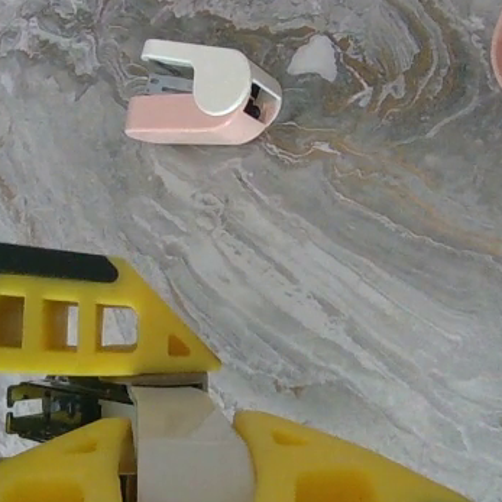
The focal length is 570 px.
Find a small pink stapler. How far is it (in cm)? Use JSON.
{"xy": [209, 94], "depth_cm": 21.7}
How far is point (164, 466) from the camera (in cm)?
7.4
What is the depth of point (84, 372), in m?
0.115
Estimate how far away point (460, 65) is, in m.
0.189
